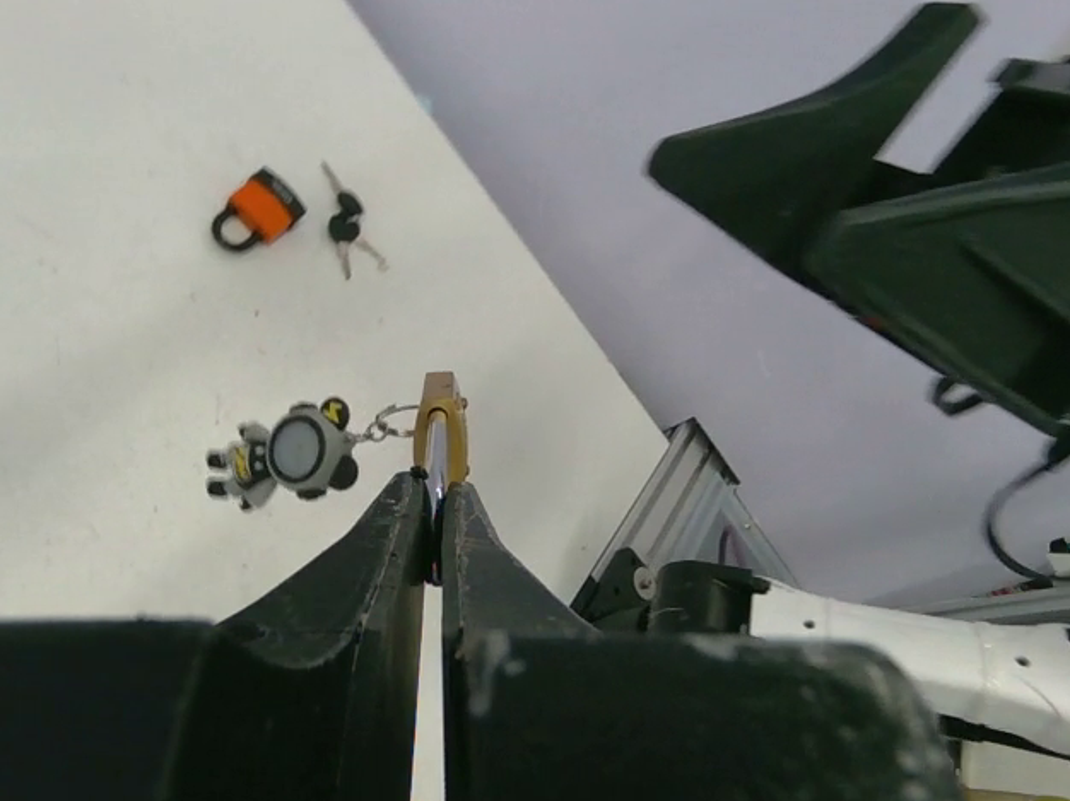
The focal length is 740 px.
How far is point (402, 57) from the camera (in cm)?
76.6
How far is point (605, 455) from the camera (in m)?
0.717
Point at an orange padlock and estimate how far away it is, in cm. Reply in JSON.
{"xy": [265, 207], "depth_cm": 54.4}
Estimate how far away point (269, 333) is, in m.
0.534
